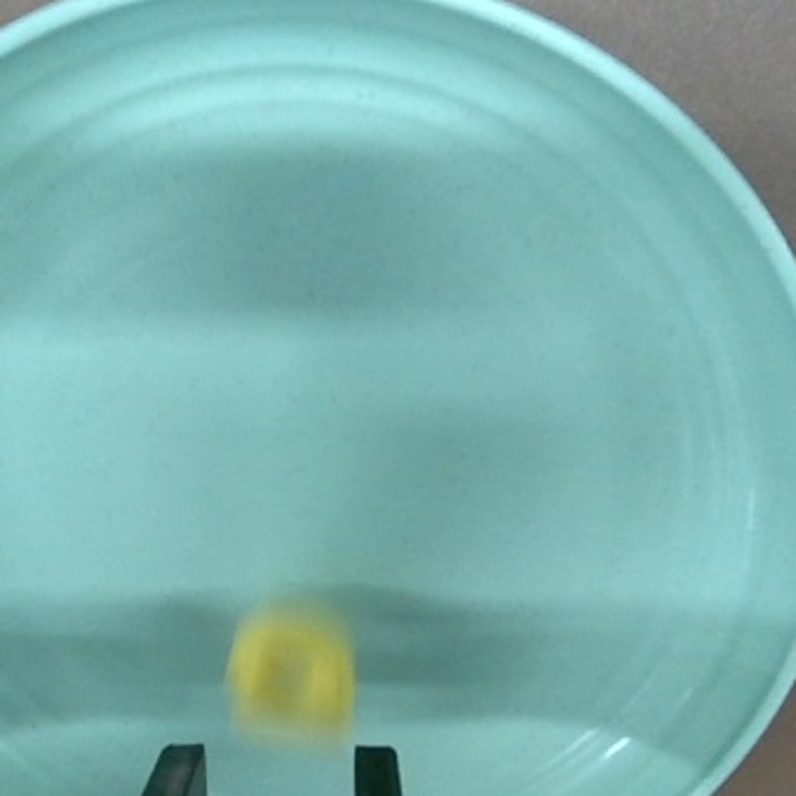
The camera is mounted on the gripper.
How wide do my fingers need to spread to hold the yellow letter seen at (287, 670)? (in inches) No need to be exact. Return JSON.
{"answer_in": 1}
